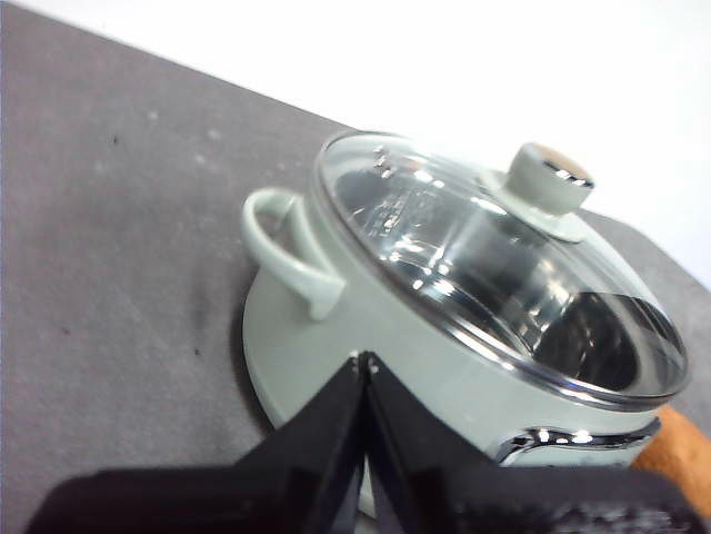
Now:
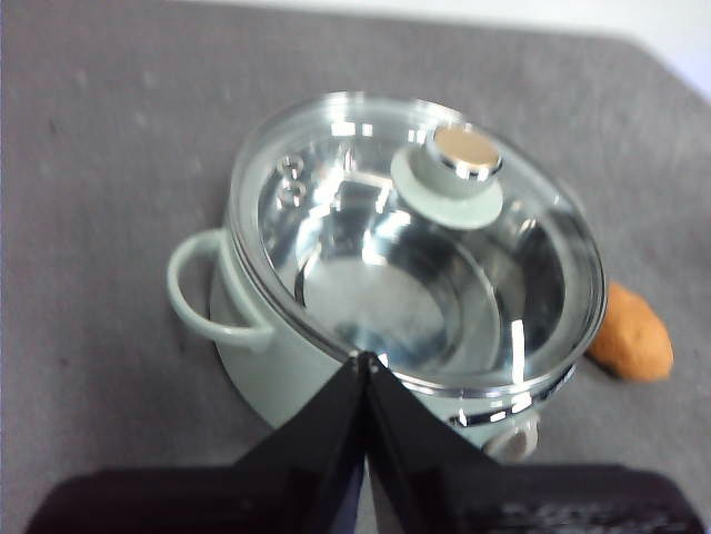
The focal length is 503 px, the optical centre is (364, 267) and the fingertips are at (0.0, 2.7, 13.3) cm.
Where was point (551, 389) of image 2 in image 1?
[637, 437]
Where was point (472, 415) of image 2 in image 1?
[553, 430]
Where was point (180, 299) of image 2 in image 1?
[255, 229]
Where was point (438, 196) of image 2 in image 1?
[527, 203]
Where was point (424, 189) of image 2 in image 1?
[514, 197]
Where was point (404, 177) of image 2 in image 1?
[495, 185]
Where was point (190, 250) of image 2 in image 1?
[266, 201]
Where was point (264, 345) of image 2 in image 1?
[331, 302]
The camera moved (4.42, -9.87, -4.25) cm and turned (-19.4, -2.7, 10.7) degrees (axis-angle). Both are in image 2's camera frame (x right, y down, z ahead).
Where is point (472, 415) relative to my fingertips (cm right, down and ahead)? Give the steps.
Match in image 1: (553, 430)
Lens distortion: small
Without the rotation = (553, 430) rotated by (19.4, 2.7, -10.7) degrees = (584, 218)
Shift in y = 218 − 415 = -197 px
Pixels from centre = 218 − 267 = -49 px
Depth = (focal length × move down − pixels from centre × move ahead) ÷ shift = (503 × (-9.87) − (-49) × (-4.25)) ÷ (-197) = (-4964.61 − 208.25) ÷ (-197) = -5172.86 ÷ (-197) = 26.3 cm
Right of the camera = (x − centre x) × depth ÷ focal length = (472 − 364) × 26.3 ÷ 503 = 5.6 cm
Down from the camera = (y − centre y) × depth ÷ focal length = (415 − 267) × 26.3 ÷ 503 = 7.7 cm
From the fingertips = (right, down, depth) − fingertips = (5.6, 7.7, 26.3) − (0.0, 2.7, 13.3) = (5.6, 5.0, 13.0) cm
Between the fingers? no
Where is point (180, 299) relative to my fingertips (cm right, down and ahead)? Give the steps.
Match in image 1: (255, 229)
Lens distortion: small
Without the rotation = (255, 229) rotated by (19.4, 2.7, -10.7) degrees = (250, 70)
Shift in y = 70 − 299 = -229 px
Pixels from centre = 70 − 267 = -197 px
Depth = (focal length × move down − pixels from centre × move ahead) ÷ shift = (503 × (-9.87) − (-197) × (-4.25)) ÷ (-229) = (-4964.61 − 837.25) ÷ (-229) = -5801.86 ÷ (-229) = 25.3 cm
Right of the camera = (x − centre x) × depth ÷ focal length = (180 − 364) × 25.3 ÷ 503 = -9.3 cm
Down from the camera = (y − centre y) × depth ÷ focal length = (299 − 267) × 25.3 ÷ 503 = 1.6 cm
From the fingertips = (right, down, depth) − fingertips = (-9.3, 1.6, 25.3) − (0.0, 2.7, 13.3) = (-9.3, -1.1, 12.0) cm
Between the fingers? no
